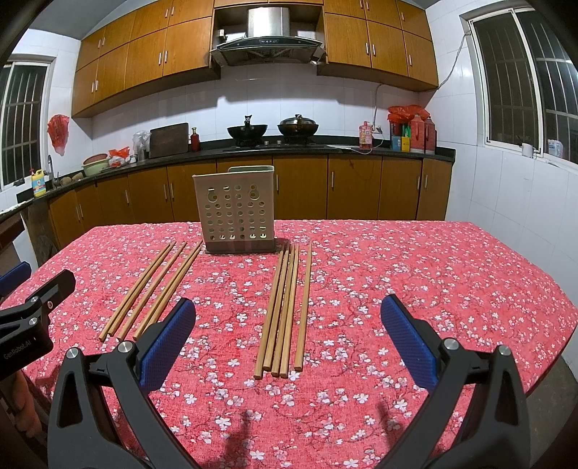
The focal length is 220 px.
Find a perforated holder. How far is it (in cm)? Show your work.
Position in the image: (233, 201)
Opposite edges: (198, 211), (273, 208)
Apparent span = √((273 − 198)² + (211 − 208)²) = 75 px
True span ≈ 12.8 cm
Distance from the camera = focal length × true span ÷ apparent span = 220 × 12.8 ÷ 75 = 37.5 cm
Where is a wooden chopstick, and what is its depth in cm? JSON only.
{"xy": [300, 354], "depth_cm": 19.4}
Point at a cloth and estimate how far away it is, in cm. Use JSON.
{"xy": [342, 412], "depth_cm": 13.6}
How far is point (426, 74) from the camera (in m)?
1.35
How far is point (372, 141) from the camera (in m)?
1.93
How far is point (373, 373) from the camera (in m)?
0.17
